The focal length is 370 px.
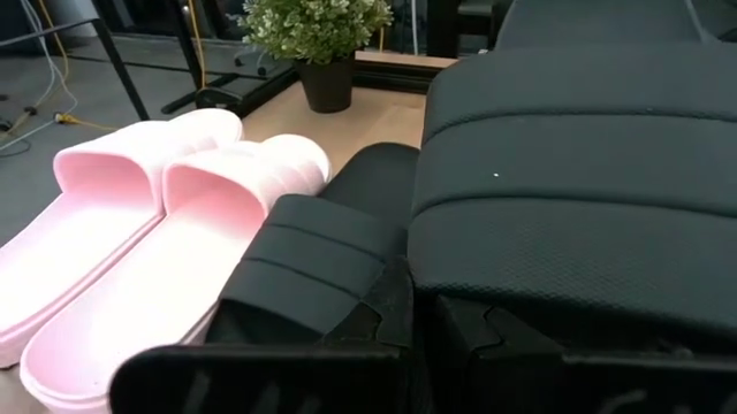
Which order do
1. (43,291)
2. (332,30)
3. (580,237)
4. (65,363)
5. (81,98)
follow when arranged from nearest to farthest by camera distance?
(580,237), (65,363), (43,291), (332,30), (81,98)

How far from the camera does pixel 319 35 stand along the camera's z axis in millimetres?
437

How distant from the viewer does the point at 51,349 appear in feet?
0.61

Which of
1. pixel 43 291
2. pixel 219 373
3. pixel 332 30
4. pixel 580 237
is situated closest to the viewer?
pixel 219 373

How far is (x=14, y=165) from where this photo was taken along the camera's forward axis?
2.32 meters

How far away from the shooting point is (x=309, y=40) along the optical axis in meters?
0.44

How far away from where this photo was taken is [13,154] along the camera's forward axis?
2421 mm

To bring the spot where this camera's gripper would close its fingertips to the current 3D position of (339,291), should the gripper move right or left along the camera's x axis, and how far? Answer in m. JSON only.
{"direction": "left", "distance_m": 0.025}

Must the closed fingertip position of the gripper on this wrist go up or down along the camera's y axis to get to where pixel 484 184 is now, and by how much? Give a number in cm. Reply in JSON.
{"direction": "up", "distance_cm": 2.5}

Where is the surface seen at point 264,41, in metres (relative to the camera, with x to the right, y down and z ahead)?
(-0.131, -0.206, 0.450)

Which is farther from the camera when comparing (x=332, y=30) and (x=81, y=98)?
(x=81, y=98)

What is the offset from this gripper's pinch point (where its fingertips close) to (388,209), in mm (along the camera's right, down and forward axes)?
(1, -20, 137)

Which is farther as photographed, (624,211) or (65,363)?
(65,363)

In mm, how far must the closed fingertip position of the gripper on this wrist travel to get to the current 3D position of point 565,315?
46

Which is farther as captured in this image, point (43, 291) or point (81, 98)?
point (81, 98)

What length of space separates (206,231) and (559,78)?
22.3 centimetres

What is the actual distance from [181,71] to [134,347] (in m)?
3.91

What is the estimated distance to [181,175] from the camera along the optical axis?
24.9 cm

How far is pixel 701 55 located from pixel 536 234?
62mm

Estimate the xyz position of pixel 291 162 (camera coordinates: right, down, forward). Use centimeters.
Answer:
(-5.7, -3.5, 26.6)

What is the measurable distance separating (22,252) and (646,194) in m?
0.32

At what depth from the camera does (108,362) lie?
0.18 metres

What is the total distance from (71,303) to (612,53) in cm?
27.2

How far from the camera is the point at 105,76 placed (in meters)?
3.45

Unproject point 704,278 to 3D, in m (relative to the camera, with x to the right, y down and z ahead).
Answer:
(0.062, 0.013, 0.069)

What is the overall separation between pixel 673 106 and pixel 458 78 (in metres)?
0.05

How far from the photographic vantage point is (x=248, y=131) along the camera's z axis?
1.711 feet
